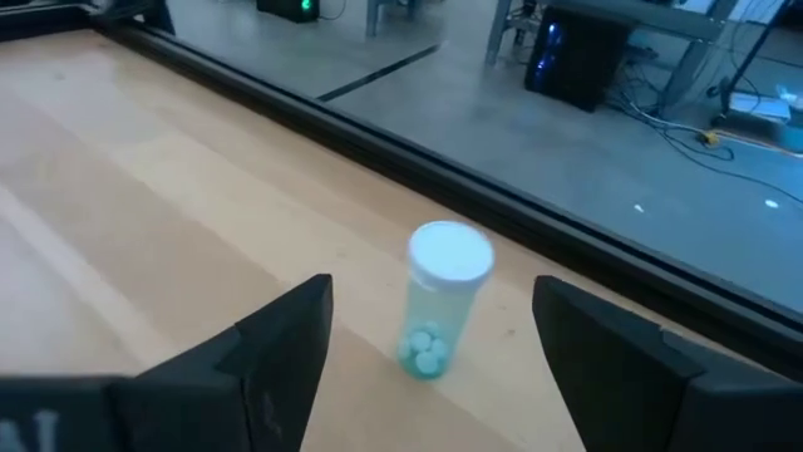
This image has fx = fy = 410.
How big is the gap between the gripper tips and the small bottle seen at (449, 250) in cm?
2.1 cm
